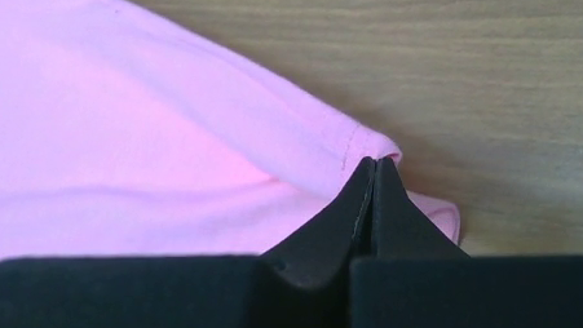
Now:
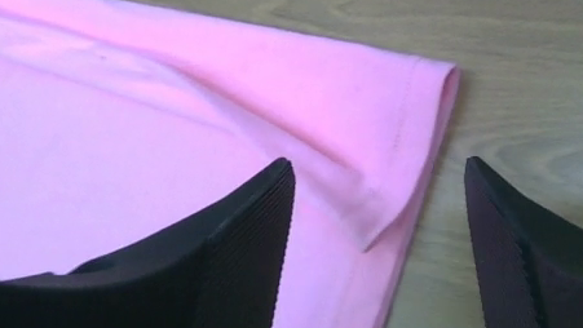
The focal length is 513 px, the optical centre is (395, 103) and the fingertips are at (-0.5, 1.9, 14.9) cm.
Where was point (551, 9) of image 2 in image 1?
[550, 164]
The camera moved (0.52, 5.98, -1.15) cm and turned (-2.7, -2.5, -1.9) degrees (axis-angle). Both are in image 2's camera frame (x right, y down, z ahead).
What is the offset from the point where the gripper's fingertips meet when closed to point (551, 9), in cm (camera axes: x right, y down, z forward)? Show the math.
Match in image 1: (550, 164)
Lens distortion: small
With the camera's turn undone = (550, 164) rotated by (2.7, 2.5, 1.9) degrees = (572, 146)
Disparity in y = 146 - 9 = 137 px
Pixels from centre = 146 - 103 = 43 px
Depth = (focal length * move down - pixels from centre * move ahead) / disparity = (513 * 5.98 - 43 * (-1.15)) / 137 = (3067.74 - (-49.45)) / 137 = 3117.19 / 137 = 22.8 cm
Right of the camera = (x - centre x) * depth / focal length = (551 - 395) * 22.8 / 513 = 6.9 cm
Down from the camera = (y - centre y) * depth / focal length = (9 - 103) * 22.8 / 513 = -4.2 cm
From the fingertips = (right, down, depth) - fingertips = (6.9, -4.2, 22.8) - (-0.5, 1.9, 14.9) = (7.4, -6.1, 7.9) cm
Would closing now pinch that exact spot? no
